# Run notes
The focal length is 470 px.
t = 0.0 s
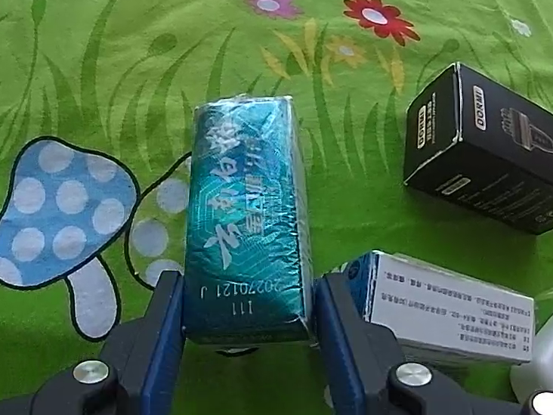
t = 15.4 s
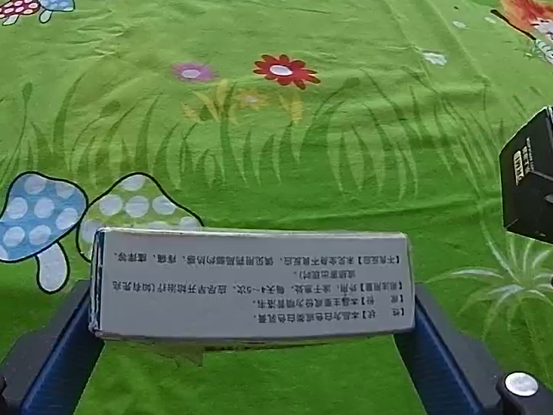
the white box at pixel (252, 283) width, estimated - 2.4 cm
